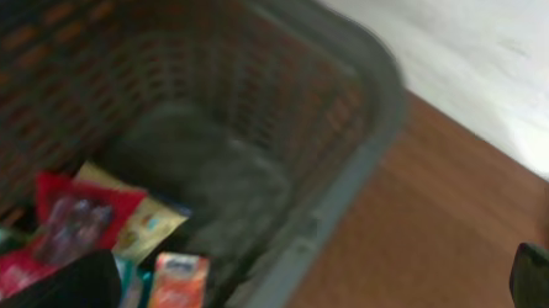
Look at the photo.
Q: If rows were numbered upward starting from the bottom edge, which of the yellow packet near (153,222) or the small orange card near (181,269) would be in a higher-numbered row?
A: the yellow packet
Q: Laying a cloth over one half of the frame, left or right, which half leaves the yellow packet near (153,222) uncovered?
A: right
